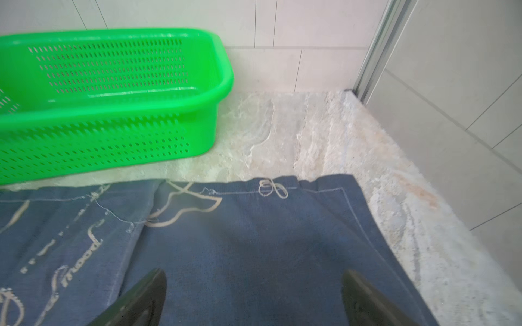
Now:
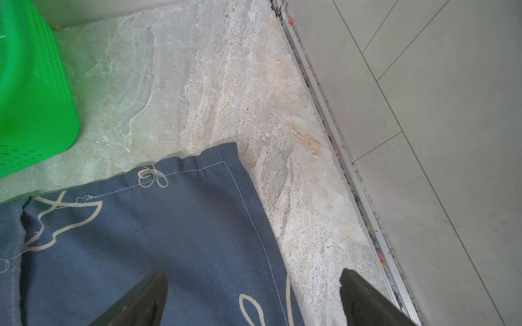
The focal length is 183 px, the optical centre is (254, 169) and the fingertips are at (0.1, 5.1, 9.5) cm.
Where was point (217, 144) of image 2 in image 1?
[332, 174]
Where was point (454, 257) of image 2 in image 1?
out of view
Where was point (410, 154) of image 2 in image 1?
out of view
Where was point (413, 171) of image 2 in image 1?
out of view
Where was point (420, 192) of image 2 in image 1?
out of view
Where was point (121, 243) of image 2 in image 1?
[236, 239]
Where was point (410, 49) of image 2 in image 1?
out of view
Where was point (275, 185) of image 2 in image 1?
[395, 224]
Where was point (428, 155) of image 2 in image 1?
out of view
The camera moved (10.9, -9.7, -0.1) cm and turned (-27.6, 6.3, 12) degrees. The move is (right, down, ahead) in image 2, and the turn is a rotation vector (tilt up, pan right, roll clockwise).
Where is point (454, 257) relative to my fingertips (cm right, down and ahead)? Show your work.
Match in image 1: out of view, so can't triangulate
Depth by eye ≈ 17.3 cm
Right of the camera ≈ 19.0 cm
Down from the camera ≈ 7.7 cm
From the fingertips = (right, down, depth) - fingertips = (19.0, 7.7, 17.3) - (0.1, 5.1, 9.5) = (18.9, 2.6, 7.8) cm
Would the fingertips close on that exact spot? no
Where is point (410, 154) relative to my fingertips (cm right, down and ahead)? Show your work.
Match in image 1: out of view, so can't triangulate
Depth by eye ≈ 19.0 cm
Right of the camera = (x - centre x) * depth / focal length = (410 - 254) * 19.0 / 183 = 16.2 cm
Down from the camera = (y - centre y) * depth / focal length = (154 - 169) * 19.0 / 183 = -1.6 cm
From the fingertips = (right, down, depth) - fingertips = (16.2, -1.6, 19.0) - (0.1, 5.1, 9.5) = (16.1, -6.7, 9.5) cm
Would the fingertips close on that exact spot? no
